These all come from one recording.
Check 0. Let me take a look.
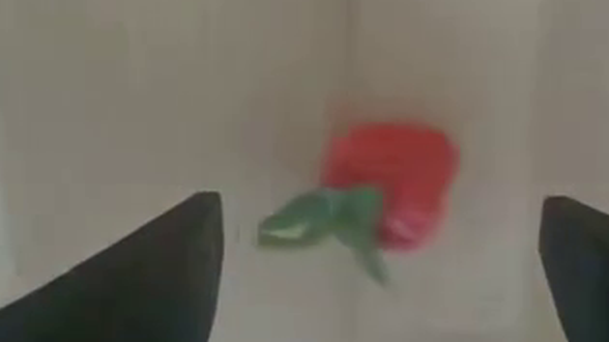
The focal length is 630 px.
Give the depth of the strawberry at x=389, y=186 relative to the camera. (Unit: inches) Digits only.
6.4

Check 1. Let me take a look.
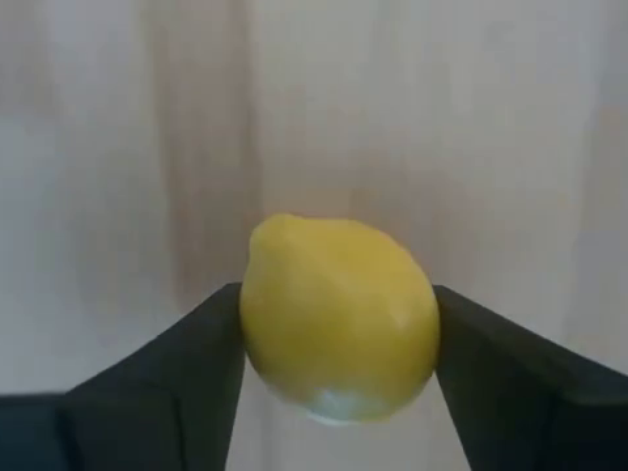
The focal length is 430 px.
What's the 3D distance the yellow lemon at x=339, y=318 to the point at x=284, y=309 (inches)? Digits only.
0.5

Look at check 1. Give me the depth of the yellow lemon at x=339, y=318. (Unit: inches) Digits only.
3.5

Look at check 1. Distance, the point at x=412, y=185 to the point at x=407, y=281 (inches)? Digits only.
1.4

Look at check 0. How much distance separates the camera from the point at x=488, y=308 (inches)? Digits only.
7.2

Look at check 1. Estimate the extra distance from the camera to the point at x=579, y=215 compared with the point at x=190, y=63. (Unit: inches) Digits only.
1.0

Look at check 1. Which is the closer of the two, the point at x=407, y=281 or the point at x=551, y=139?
point at x=407, y=281

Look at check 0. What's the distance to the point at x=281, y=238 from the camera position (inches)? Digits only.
6.9

